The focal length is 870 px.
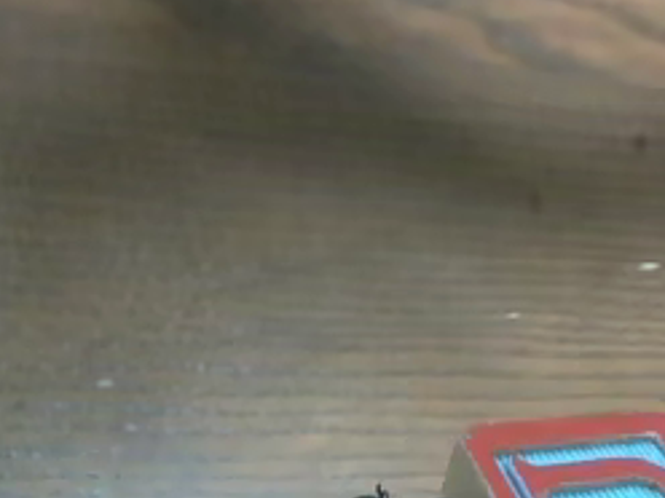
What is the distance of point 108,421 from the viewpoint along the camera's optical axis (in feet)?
0.634

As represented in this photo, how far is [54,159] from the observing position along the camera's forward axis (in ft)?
0.642

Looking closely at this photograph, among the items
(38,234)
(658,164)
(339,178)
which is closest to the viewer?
(38,234)

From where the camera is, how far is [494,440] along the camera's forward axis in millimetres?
93

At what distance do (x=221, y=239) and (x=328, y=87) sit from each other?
46 mm

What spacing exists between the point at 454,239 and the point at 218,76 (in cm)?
7.0

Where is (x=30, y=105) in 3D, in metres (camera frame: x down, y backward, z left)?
(-0.031, -0.196, 0.065)

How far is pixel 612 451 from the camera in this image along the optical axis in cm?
9.3

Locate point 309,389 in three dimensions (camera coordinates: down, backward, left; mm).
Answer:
(33, -206, 5)

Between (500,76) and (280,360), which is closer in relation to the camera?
(280,360)

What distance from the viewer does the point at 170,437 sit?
0.645ft

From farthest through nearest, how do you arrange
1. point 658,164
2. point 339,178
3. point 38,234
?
point 658,164, point 339,178, point 38,234

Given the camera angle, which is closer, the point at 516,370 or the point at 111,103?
the point at 111,103

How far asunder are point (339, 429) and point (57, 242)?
7.6cm

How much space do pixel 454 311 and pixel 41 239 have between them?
98 millimetres

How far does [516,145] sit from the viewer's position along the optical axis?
8.99 inches

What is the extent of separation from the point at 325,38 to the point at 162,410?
0.097 metres

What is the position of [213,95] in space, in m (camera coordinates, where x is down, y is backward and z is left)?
(-0.036, -0.207, 0.027)

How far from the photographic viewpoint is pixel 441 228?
220 mm

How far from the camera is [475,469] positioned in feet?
0.297

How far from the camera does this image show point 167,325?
0.199m

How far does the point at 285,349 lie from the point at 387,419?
0.030m

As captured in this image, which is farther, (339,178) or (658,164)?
(658,164)
